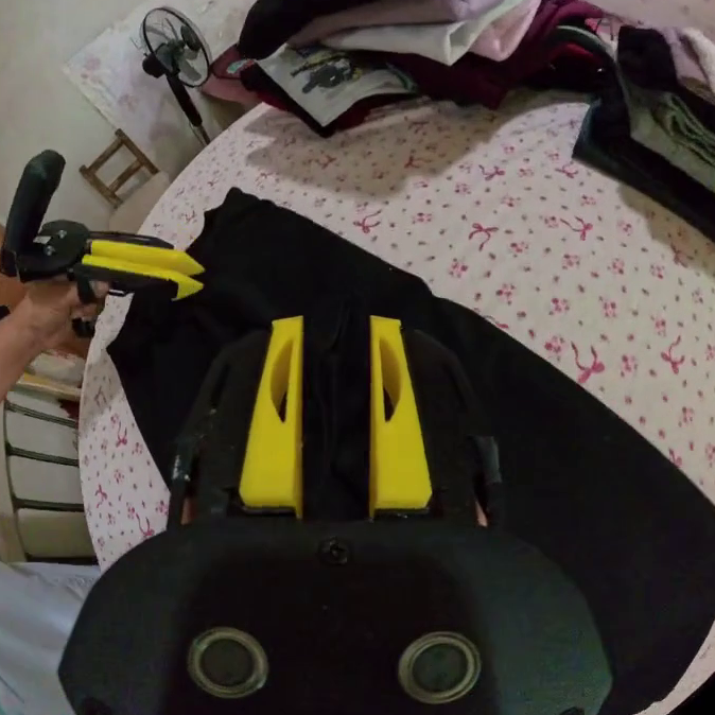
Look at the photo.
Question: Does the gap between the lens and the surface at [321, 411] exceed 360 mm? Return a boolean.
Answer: false

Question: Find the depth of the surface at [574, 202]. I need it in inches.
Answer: 9.0

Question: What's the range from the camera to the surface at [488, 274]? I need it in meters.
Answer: 0.233

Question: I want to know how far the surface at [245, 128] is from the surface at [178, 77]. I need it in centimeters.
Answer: 95.1

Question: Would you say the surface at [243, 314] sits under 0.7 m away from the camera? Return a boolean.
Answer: true

